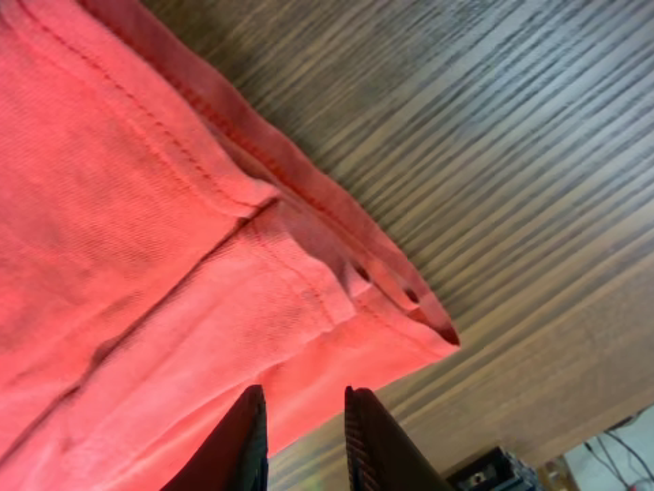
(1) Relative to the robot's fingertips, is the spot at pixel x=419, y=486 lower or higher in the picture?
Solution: Lower
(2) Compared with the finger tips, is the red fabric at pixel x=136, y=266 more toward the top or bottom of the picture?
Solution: Top
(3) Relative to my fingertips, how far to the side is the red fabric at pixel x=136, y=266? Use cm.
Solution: Left 5.9 cm
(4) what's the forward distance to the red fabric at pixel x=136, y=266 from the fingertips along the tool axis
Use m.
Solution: 0.056 m
